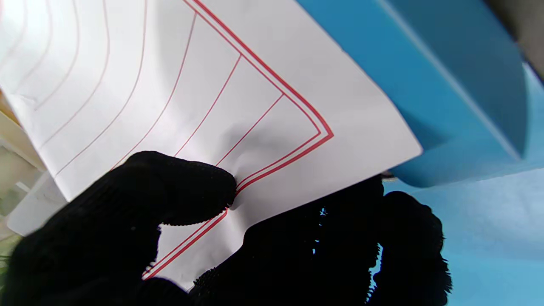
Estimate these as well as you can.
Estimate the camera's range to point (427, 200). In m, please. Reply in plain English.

Seen from the camera, point (427, 200) lies at a depth of 0.153 metres.

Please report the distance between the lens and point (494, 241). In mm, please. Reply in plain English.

In camera coordinates, point (494, 241) has a depth of 148 millimetres.

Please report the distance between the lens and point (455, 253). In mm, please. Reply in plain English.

The camera sees point (455, 253) at a depth of 175 millimetres.

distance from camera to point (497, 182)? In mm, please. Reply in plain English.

The distance from the camera to point (497, 182) is 120 millimetres.

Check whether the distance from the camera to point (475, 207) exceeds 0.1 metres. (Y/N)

Y

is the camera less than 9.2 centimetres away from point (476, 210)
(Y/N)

N

